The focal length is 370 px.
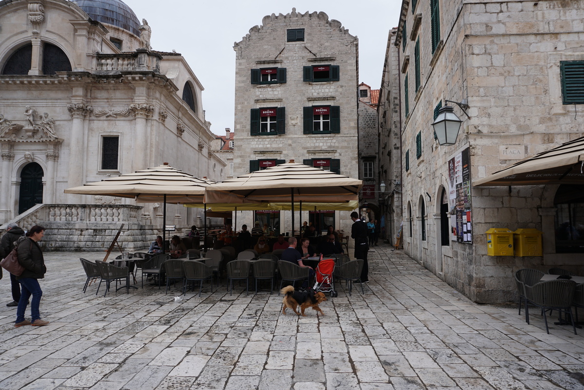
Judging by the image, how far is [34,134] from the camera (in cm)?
2258

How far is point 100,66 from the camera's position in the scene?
75.8 feet

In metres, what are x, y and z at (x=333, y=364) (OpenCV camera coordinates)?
(0.47, 1.93, 4.20)

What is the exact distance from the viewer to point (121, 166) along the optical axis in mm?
22359

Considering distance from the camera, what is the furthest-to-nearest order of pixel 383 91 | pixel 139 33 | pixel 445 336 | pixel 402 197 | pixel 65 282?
pixel 139 33 → pixel 383 91 → pixel 402 197 → pixel 65 282 → pixel 445 336

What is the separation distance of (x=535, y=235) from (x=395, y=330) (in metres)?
3.81

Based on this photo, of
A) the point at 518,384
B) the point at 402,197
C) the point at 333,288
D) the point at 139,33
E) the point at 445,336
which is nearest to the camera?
the point at 518,384

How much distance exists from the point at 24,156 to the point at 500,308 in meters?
25.9

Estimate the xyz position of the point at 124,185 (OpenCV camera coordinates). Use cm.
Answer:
(-382, -22, 841)

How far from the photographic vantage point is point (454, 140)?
727 cm

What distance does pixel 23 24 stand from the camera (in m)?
23.3

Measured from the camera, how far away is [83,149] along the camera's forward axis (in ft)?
73.2

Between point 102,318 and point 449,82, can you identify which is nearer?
point 102,318

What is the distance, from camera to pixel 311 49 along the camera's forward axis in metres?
22.8

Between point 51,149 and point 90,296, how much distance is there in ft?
60.6

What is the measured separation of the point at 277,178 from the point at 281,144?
1432 cm

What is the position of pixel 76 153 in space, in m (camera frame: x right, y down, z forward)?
(-12.91, -2.49, 22.03)

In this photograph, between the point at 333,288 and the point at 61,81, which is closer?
the point at 333,288

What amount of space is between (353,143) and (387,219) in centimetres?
793

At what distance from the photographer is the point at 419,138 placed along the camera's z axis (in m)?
13.4

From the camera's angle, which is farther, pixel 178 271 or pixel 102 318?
pixel 178 271

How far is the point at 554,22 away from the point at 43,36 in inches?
1059

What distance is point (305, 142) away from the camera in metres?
22.2
